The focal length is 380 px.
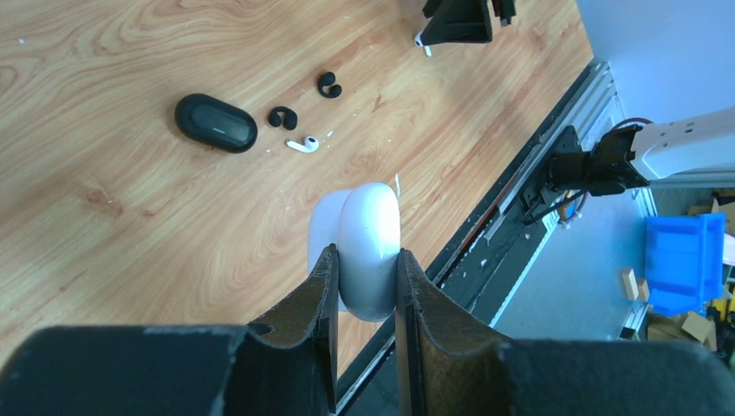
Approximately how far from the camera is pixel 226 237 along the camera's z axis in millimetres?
338

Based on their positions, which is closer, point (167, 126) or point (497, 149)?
point (167, 126)

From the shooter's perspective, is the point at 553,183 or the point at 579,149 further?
the point at 579,149

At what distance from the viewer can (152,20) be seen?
298 mm

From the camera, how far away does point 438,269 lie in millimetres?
499

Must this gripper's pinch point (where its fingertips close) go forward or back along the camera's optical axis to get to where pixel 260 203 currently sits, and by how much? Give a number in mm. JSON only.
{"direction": "forward", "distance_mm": 205}

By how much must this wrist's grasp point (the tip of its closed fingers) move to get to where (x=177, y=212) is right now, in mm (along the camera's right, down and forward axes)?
(-164, -16, 164)

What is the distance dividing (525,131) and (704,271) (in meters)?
0.58

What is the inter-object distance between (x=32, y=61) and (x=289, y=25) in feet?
0.67

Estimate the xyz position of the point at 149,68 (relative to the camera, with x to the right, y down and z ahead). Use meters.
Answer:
(-0.181, -0.115, 0.298)

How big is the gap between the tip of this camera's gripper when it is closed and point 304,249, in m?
0.24

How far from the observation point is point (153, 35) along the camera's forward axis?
0.980ft

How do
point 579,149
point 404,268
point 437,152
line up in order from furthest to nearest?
point 579,149, point 437,152, point 404,268

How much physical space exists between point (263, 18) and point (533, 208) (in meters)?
0.48

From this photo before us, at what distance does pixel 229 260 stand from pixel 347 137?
0.578 ft

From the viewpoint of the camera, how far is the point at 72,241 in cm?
27.3

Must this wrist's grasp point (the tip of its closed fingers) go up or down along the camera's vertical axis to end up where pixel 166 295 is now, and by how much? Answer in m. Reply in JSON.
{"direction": "down", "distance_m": 0.053}

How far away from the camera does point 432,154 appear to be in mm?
482

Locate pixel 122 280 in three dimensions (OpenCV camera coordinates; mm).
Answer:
(-198, 54, 292)

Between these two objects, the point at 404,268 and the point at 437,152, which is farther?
the point at 437,152

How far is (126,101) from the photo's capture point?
29.0 cm

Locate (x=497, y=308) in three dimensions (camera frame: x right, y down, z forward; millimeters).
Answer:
(187, 148, 566)

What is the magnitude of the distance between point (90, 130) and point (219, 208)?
11.0 cm

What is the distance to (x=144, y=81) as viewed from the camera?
29.6 cm

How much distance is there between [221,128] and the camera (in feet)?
1.01

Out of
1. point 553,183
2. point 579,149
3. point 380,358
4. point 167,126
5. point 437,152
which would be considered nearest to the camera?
point 167,126

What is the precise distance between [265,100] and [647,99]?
0.79 m
